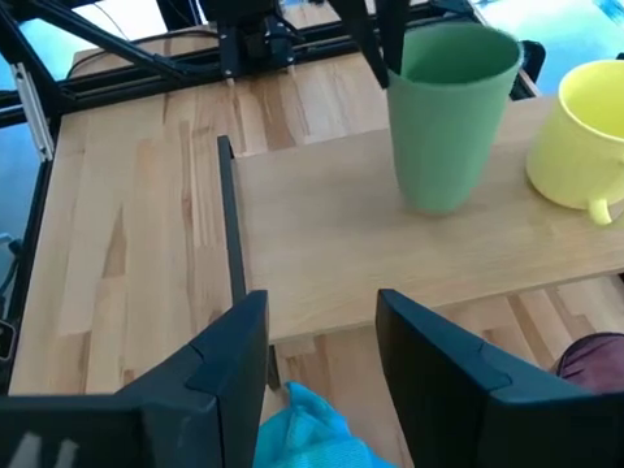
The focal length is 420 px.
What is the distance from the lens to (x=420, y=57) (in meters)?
0.302

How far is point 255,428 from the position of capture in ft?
0.284

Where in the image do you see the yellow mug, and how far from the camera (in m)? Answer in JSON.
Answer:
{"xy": [611, 118], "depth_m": 0.355}

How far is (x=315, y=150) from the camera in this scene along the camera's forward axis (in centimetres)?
43.5

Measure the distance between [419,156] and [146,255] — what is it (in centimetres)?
39.8

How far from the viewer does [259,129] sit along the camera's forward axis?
2.193 ft

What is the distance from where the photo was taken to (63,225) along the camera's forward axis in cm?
59.5

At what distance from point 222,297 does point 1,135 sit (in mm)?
2064

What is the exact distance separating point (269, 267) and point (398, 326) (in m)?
0.280

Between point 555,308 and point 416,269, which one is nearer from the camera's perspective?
point 416,269

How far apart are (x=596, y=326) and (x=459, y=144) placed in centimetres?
30.7

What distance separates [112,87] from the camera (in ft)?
2.436

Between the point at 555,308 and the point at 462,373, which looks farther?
the point at 555,308

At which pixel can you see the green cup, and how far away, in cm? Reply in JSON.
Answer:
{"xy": [449, 118], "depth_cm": 27.9}

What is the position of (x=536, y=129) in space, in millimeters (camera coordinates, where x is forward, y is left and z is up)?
(424, -220, 103)

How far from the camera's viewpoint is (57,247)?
0.574m

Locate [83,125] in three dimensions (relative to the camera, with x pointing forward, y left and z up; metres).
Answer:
(0.711, 0.400, 0.190)

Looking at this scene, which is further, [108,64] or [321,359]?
[108,64]

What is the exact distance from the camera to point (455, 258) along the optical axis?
0.356 meters
